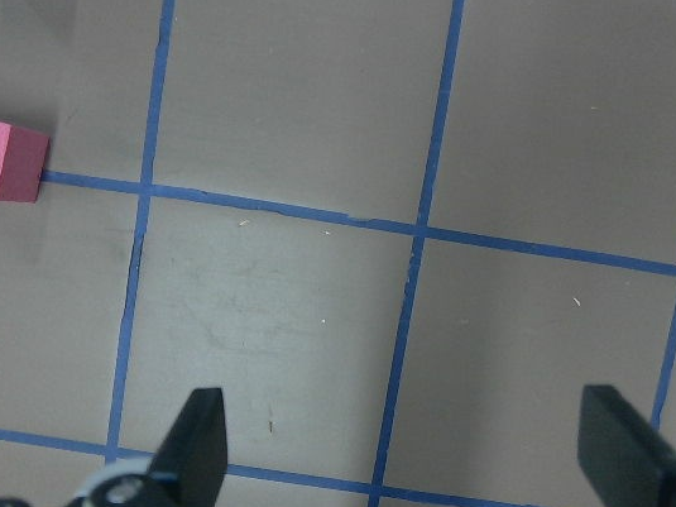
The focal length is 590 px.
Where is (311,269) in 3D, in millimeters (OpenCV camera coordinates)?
(-23, 14, 513)

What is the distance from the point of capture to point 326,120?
1.646ft

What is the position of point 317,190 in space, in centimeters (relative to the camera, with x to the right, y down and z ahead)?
(-1.7, -5.4, 50.7)

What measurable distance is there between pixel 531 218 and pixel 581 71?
0.427 feet

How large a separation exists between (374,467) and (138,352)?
23.2 centimetres

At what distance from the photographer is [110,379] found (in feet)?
1.722

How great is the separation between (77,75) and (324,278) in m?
0.268

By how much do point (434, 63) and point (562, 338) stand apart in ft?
0.860

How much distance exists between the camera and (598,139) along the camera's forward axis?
49.7cm

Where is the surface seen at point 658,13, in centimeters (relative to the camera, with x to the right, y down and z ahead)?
(27.0, -20.2, 48.7)

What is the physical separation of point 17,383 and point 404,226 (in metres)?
0.366

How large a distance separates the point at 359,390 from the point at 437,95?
263 millimetres

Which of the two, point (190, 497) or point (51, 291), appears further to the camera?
point (51, 291)

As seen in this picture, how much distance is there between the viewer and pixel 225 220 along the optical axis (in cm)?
51.1

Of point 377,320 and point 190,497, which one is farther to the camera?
point 377,320

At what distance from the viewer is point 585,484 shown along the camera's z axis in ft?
1.718

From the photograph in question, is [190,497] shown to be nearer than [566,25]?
Yes

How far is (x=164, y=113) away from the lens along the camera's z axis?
0.504m

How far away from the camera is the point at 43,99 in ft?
1.658

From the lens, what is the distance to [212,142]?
1.658 ft

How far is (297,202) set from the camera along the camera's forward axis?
20.00 inches
